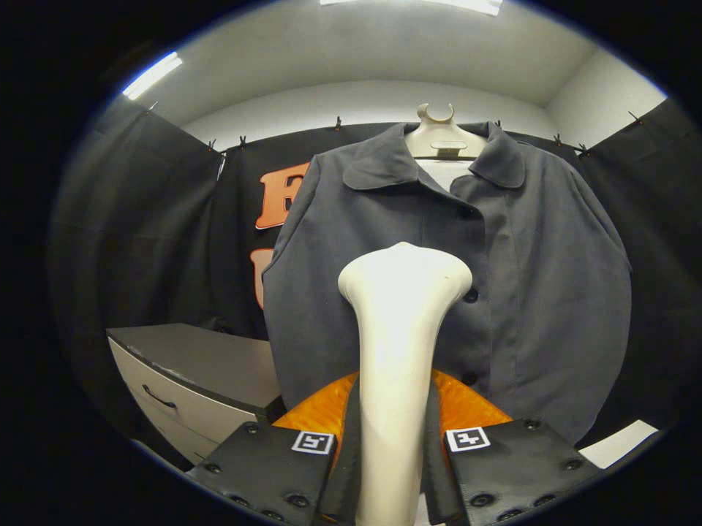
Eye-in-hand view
Seen from the camera, pixel (582, 371) lies at a depth of 5.4in.
In the real scene, pixel (212, 267) and pixel (327, 440) are separated by 46.6in, point to point.
As the crow flies, pixel (510, 149) to pixel (567, 275) is 8.0in.
Pixel (567, 275) is at a depth of 7.1in.
The front-to-back separation from pixel (327, 440) back to pixel (212, 267) is 38.3in.
When pixel (421, 136) and pixel (510, 149) are compared by camera distance, the farther is pixel (421, 136).
